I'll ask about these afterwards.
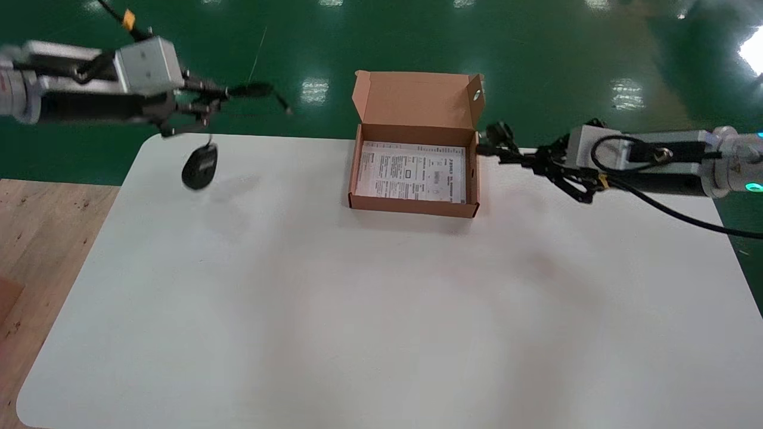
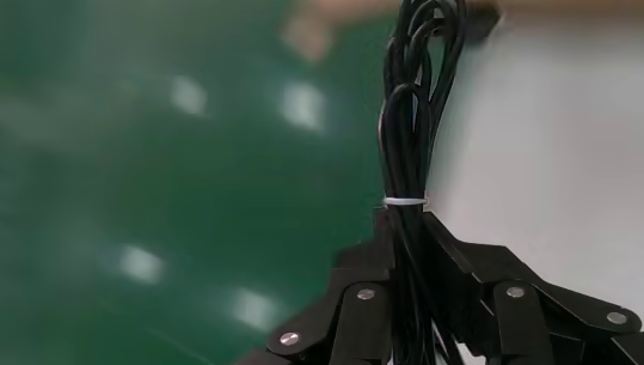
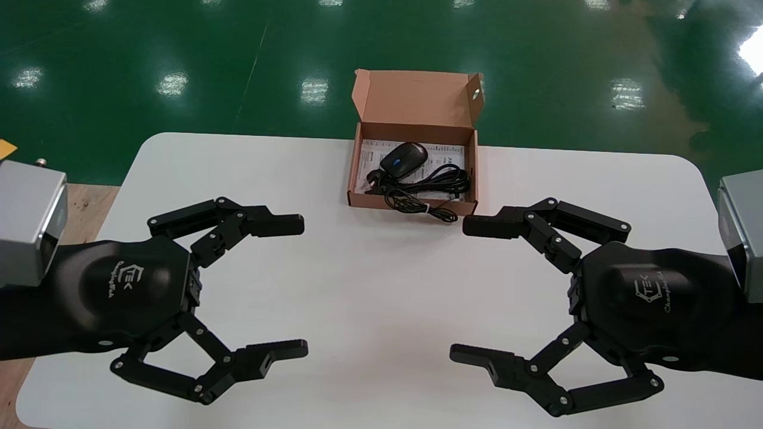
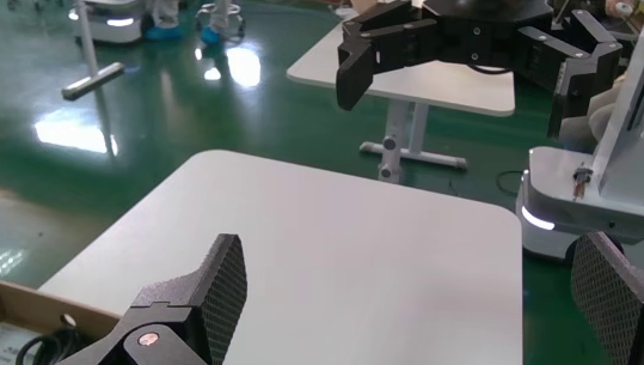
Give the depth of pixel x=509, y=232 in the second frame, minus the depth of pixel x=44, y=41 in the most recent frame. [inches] -142 inches
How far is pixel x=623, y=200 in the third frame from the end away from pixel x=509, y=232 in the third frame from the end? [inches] 3 inches
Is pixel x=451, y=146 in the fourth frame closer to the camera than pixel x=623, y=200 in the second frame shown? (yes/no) No
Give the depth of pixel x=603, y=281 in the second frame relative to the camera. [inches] 13 inches
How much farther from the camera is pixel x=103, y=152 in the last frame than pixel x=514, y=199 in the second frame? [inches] 89 inches
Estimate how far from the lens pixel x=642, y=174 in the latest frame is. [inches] 70 inches
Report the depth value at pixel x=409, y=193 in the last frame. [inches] 35 inches
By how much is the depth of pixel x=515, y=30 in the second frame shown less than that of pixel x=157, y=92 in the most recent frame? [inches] 114 inches
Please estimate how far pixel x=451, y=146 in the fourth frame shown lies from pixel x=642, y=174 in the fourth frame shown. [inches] 48 inches
